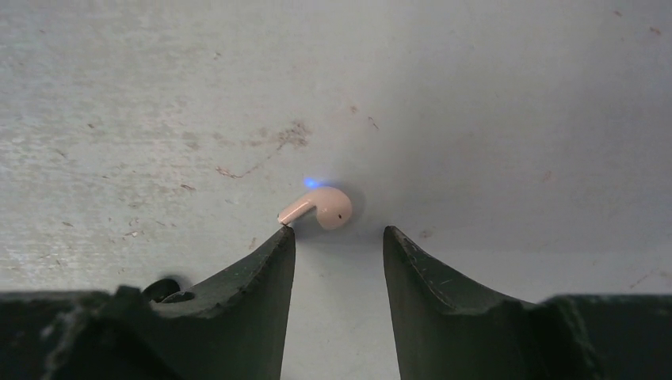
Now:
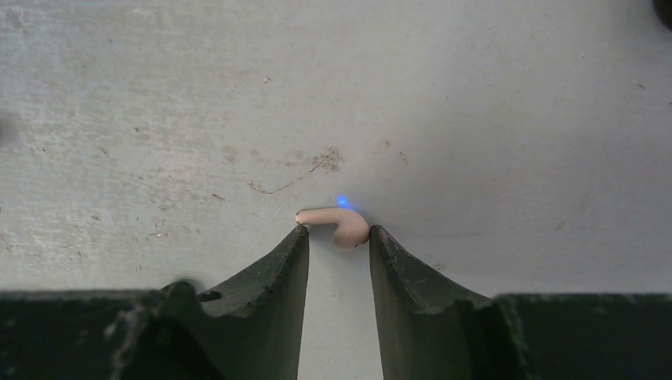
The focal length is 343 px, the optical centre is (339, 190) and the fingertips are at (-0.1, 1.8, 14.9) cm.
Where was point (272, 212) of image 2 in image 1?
[245, 197]
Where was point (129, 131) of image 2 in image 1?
[83, 129]
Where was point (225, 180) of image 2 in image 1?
[191, 168]
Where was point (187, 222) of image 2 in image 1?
[161, 217]
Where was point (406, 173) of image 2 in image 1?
[378, 139]
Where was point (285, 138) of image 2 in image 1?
[246, 117]
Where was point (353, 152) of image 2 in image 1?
[319, 123]
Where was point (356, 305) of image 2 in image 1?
[349, 284]
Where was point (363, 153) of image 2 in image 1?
[330, 123]
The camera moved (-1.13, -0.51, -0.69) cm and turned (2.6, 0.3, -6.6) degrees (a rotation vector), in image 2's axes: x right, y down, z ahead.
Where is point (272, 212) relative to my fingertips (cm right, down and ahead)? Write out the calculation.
Match in image 1: (245, 197)
Lens distortion: small
Corrected for the turn = (245, 197) rotated by (-2.6, -0.3, 6.6) degrees = (242, 202)
Shift in x = 242 − 272 = -30 px
Pixels from centre = 242 − 339 = -97 px
Depth = (focal length × move right − pixels from centre × move ahead) / shift = (343 × (-1.13) − (-97) × (-0.69)) / (-30) = (-387.59 − 66.93) / (-30) = -454.52 / (-30) = 15.2 cm
Right of the camera = (x − centre x) × depth / focal length = (272 − 339) × 15.2 / 343 = -3.0 cm
Down from the camera = (y − centre y) × depth / focal length = (212 − 190) × 15.2 / 343 = 1.0 cm
From the fingertips = (right, down, depth) − fingertips = (-3.0, 1.0, 15.2) − (-0.1, 1.8, 14.9) = (-2.9, -0.8, 0.3) cm
Would the fingertips close on that exact spot? maybe
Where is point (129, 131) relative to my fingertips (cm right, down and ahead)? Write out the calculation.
Match in image 1: (83, 129)
Lens distortion: small
Corrected for the turn = (83, 129) rotated by (-2.6, -0.3, 6.6) degrees = (90, 116)
Shift in x = 90 − 129 = -39 px
Pixels from centre = 90 − 339 = -249 px
Depth = (focal length × move right − pixels from centre × move ahead) / shift = (343 × (-1.13) − (-249) × (-0.69)) / (-39) = (-387.59 − 171.81) / (-39) = -559.4 / (-39) = 14.3 cm
Right of the camera = (x − centre x) × depth / focal length = (129 − 339) × 14.3 / 343 = -8.8 cm
Down from the camera = (y − centre y) × depth / focal length = (131 − 190) × 14.3 / 343 = -2.5 cm
From the fingertips = (right, down, depth) − fingertips = (-8.8, -2.5, 14.3) − (-0.1, 1.8, 14.9) = (-8.7, -4.3, -0.6) cm
Would the fingertips close on that exact spot? no
